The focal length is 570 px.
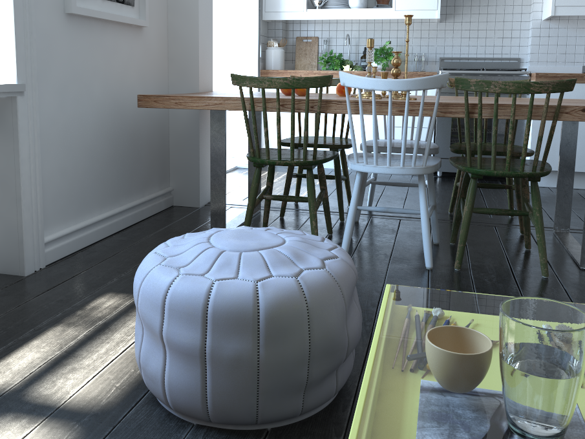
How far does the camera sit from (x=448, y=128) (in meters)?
4.60

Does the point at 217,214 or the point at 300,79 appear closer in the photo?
the point at 300,79

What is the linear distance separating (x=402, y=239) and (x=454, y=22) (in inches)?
115

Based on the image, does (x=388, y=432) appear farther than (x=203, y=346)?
Yes

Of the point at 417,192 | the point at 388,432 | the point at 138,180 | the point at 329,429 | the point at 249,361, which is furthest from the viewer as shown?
the point at 388,432

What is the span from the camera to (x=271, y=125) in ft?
16.8

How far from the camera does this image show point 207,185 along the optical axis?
3650 mm

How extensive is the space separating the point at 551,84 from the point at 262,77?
118 cm

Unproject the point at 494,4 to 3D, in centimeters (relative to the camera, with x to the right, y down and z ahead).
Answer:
(180, -191, 488)

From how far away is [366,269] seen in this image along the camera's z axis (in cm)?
248

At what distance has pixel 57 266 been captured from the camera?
8.08 ft

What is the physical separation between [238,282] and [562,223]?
7.74 ft

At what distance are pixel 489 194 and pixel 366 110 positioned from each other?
202 centimetres

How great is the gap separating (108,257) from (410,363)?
7.59 meters

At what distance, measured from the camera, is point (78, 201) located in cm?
266

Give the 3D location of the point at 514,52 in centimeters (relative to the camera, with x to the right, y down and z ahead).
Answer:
(198, -149, 493)

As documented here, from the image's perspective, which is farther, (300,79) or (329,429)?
(300,79)

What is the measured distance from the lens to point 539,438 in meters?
0.67

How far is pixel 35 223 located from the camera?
7.72ft

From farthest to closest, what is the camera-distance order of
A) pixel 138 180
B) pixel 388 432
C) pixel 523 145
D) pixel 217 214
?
1. pixel 388 432
2. pixel 138 180
3. pixel 217 214
4. pixel 523 145

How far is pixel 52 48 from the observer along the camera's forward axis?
2354 millimetres

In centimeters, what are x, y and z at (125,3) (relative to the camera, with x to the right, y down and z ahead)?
(-87, -112, 285)

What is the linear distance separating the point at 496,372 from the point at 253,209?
7407 mm
